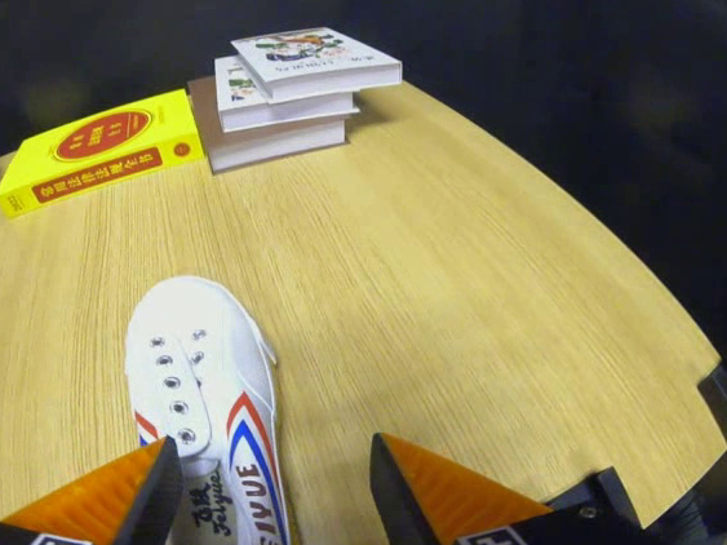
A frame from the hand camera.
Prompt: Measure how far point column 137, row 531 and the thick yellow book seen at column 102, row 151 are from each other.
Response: 475 mm

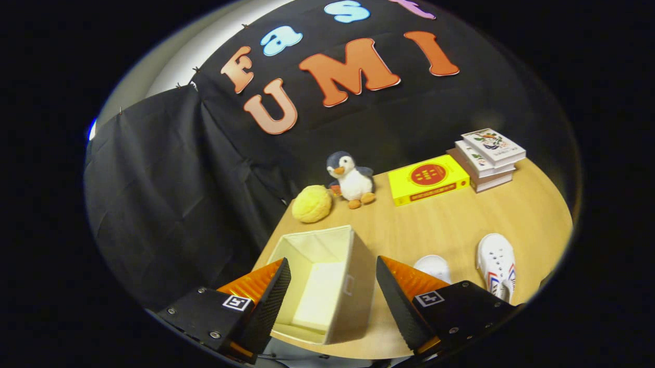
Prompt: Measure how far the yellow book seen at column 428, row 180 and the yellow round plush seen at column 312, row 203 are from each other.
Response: 418 mm

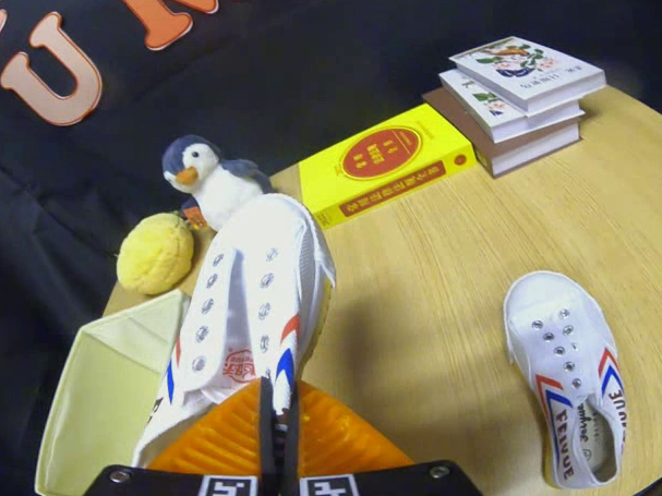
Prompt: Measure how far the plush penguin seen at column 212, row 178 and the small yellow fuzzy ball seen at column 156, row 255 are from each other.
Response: 184 mm

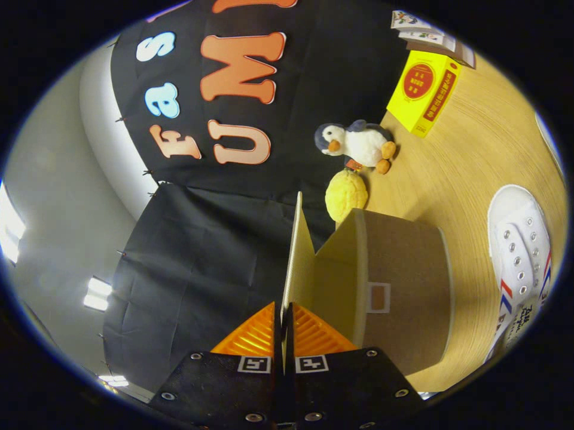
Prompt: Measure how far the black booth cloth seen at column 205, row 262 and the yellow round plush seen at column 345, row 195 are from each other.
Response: 854 mm

